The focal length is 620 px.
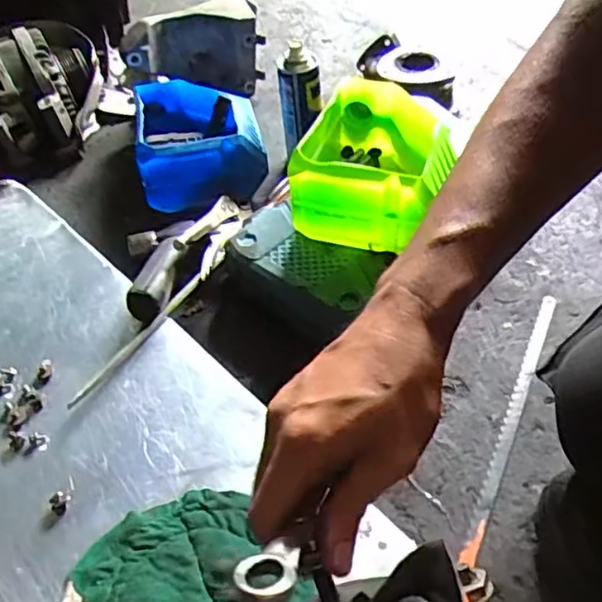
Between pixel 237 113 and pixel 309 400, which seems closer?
pixel 309 400

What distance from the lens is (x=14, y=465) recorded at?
521 mm

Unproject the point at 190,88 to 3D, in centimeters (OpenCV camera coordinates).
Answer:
(-14.3, -27.7, 80.2)

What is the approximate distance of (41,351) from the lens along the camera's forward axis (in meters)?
0.600

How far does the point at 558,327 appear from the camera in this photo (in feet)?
2.027

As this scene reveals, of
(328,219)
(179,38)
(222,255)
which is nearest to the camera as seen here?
(328,219)

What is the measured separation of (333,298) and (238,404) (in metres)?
0.135

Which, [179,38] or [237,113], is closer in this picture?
[237,113]

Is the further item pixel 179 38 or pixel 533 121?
pixel 179 38

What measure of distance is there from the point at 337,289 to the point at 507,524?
251 millimetres

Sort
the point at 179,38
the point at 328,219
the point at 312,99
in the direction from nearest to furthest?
1. the point at 328,219
2. the point at 312,99
3. the point at 179,38

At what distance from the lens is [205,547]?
1.484ft

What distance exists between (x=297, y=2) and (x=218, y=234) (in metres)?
0.699

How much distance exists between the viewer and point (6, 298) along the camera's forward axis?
2.123 feet

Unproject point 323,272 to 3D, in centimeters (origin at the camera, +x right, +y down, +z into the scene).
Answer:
(2.3, -2.9, 61.7)

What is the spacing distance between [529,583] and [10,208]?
0.674m

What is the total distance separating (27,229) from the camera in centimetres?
71.3

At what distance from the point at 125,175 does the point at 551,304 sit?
1.953ft

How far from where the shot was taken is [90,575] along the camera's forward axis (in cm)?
45.1

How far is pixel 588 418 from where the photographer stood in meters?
0.423

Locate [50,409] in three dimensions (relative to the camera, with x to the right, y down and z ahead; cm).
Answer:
(-22.5, 9.8, 55.6)

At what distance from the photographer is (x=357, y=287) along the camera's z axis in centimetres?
59.3

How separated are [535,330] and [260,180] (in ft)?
1.223
